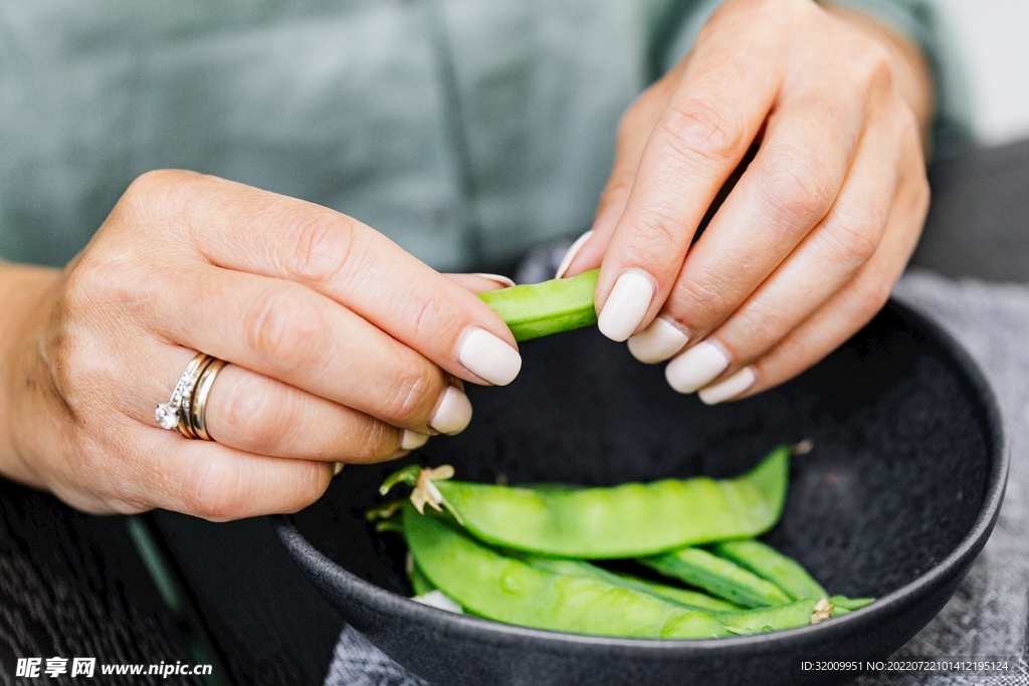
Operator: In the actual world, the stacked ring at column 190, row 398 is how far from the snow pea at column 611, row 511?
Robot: 96 mm
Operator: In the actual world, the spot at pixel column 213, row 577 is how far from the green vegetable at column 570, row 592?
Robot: 88 mm
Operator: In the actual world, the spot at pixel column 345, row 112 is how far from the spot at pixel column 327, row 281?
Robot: 169 mm
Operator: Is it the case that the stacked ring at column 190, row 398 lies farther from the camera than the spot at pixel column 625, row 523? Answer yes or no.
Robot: no
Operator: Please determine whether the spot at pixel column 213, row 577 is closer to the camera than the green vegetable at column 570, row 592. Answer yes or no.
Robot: no
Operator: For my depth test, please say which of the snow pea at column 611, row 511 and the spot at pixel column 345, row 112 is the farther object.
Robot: the spot at pixel column 345, row 112
